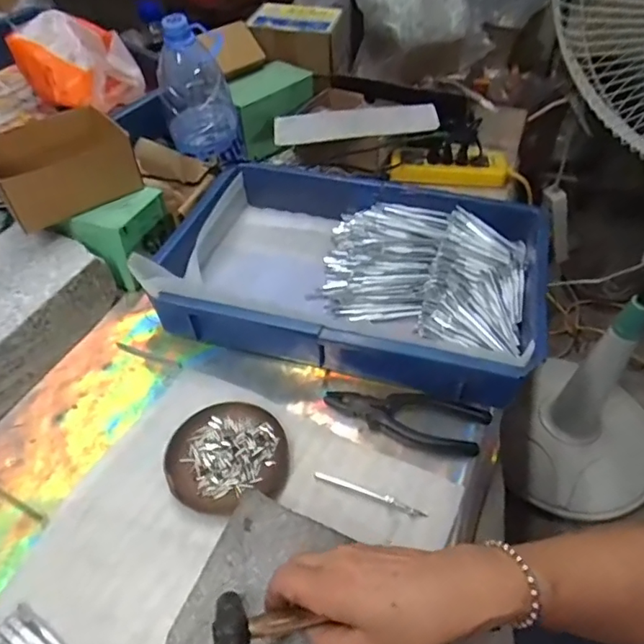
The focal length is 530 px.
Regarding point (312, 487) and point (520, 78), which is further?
point (520, 78)

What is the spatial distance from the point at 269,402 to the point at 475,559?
28.0 cm

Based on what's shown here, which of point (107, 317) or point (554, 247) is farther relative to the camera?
point (554, 247)

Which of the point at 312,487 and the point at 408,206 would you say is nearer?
the point at 312,487

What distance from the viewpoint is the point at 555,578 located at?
1.086 ft

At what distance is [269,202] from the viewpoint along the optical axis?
0.809 meters

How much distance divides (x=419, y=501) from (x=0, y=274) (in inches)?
20.74

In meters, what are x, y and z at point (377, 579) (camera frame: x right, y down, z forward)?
(0.034, 0.158, 0.323)

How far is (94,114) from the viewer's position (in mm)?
660

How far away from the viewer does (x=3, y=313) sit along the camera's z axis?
56.8 cm

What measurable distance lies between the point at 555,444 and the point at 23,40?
1176mm

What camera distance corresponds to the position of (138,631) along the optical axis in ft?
1.396

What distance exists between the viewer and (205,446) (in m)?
0.530

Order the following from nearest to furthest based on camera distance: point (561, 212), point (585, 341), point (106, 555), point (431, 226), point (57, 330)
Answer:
point (106, 555) → point (57, 330) → point (431, 226) → point (561, 212) → point (585, 341)

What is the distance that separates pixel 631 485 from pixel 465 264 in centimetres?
72.4

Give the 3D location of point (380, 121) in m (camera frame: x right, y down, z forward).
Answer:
(0.094, -0.322, 0.845)

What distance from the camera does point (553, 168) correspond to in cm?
118.6

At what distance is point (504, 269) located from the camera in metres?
0.635

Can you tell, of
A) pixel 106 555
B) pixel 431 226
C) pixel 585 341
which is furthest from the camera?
pixel 585 341

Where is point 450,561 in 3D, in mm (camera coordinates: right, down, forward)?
(82, 153, 336)

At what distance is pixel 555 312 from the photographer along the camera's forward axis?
49.58 inches

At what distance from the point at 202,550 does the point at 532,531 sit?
2.534 ft

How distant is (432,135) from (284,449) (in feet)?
1.915
